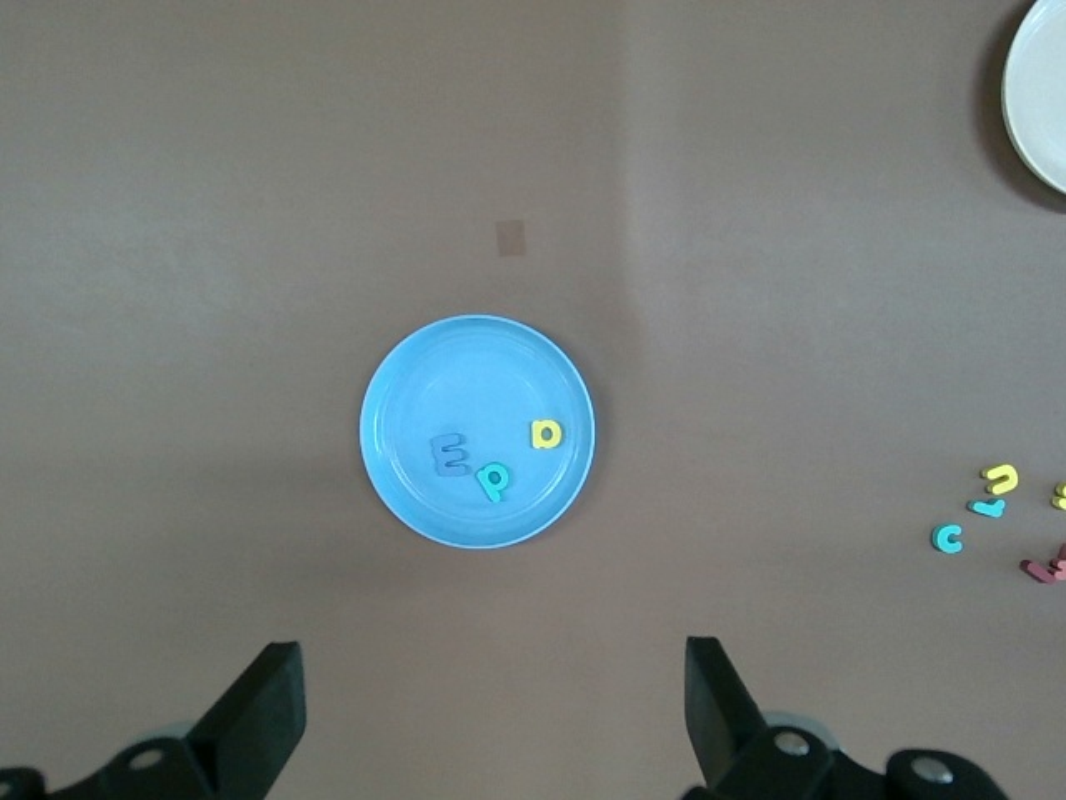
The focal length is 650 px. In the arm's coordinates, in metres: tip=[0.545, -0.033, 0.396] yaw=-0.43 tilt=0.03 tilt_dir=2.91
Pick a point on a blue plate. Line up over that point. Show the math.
Blue plate: pixel (475, 420)
Spot straight below the gripper: (539, 437)
Offset right in the image ≈ -0.054 m
Offset up in the image ≈ 0.015 m
Image right, in the arm's axes = (cos(yaw), sin(yaw)) = (cos(-0.43), sin(-0.43)) = (0.909, -0.417)
Image up, in the arm's axes = (-sin(yaw), cos(yaw)) = (0.417, 0.909)
Move = offset right × image right + offset up × image up = -0.054 × (0.909, -0.417) + 0.015 × (0.417, 0.909) = (-0.043, 0.036) m
New position = tip + move = (0.545, -0.033) + (-0.043, 0.036) = (0.502, 0.003) m
Length of the move = √((-0.043)² + 0.036²) = 0.056 m
Lined up before moving (within 0.02 m)? 0.056 ≥ 0.02, so no
